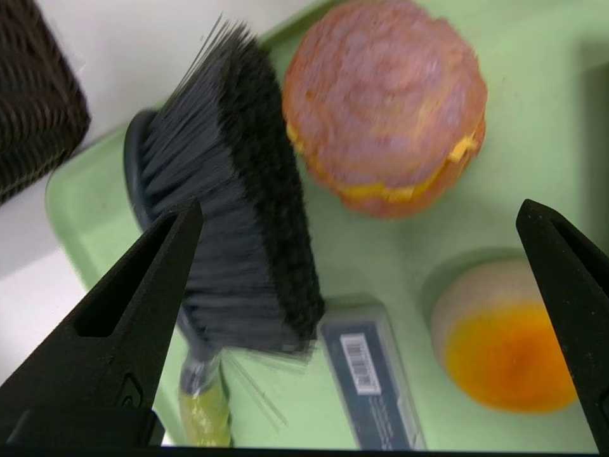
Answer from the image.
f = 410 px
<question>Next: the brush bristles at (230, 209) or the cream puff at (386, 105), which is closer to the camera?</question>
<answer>cream puff</answer>
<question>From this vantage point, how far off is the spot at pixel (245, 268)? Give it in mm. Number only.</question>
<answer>177</answer>
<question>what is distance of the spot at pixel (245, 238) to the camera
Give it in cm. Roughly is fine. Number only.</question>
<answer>17</answer>
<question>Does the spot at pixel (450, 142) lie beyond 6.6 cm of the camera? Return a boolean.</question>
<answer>True</answer>
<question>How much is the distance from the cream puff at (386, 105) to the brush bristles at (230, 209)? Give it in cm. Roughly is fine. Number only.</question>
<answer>8</answer>
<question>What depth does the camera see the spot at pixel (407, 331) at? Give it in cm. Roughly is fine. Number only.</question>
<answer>21</answer>
